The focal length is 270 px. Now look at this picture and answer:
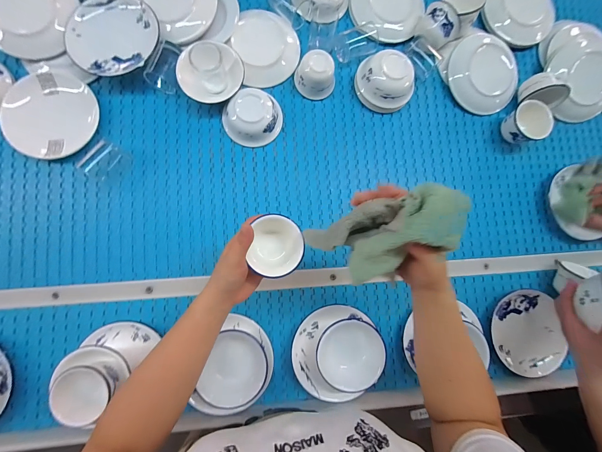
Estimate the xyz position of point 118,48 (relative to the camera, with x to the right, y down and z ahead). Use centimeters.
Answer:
(-32.4, -31.6, 47.1)

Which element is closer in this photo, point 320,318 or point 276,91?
point 320,318

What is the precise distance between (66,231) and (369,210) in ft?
1.68

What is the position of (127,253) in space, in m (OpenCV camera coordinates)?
(-0.303, 0.048, 0.462)

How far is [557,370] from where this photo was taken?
1.551ft

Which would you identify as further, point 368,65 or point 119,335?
point 368,65

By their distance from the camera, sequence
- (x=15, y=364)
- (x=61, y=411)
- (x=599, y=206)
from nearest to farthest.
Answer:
(x=61, y=411), (x=15, y=364), (x=599, y=206)

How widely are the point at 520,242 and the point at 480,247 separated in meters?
0.09

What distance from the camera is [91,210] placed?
1.529ft

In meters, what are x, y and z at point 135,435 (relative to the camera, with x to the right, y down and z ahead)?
(-0.174, 0.220, 0.279)

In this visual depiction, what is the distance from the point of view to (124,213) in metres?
0.47

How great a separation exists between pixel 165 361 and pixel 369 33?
622 millimetres

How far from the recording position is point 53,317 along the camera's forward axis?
0.44 meters

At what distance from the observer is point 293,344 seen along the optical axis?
1.466ft

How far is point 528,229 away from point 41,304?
2.975 ft

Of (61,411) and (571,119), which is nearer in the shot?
(61,411)

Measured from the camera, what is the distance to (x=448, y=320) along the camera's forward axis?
309mm

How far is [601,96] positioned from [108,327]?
1041mm

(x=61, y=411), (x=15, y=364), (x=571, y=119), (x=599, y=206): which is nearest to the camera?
(x=61, y=411)

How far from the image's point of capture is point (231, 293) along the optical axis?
0.33 metres

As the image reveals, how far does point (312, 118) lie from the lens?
0.52 meters

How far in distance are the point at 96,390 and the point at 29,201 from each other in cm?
33.6

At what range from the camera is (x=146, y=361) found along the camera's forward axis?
0.31 metres
